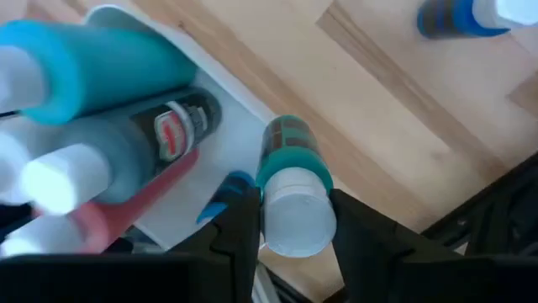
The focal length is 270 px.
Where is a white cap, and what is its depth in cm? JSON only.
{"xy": [298, 209], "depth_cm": 9.0}
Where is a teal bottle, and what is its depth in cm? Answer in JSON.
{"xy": [81, 70], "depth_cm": 12.9}
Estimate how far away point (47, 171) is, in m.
0.11
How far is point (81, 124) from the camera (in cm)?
13.5
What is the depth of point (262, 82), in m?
0.25
